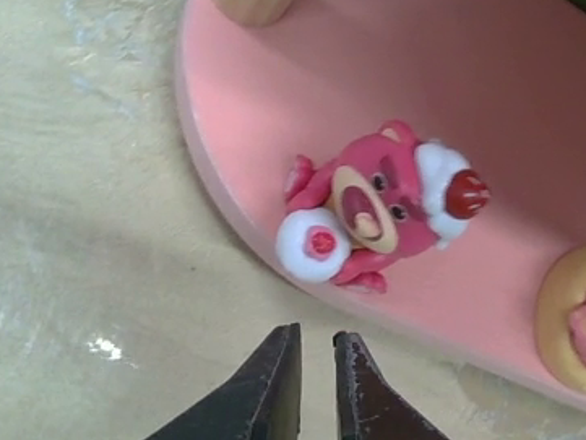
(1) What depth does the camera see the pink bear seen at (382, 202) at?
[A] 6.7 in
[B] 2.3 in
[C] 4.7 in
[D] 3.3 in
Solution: A
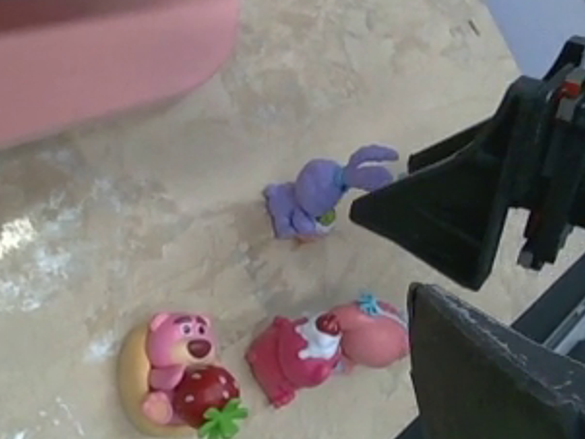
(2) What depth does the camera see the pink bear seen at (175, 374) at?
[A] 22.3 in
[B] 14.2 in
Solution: B
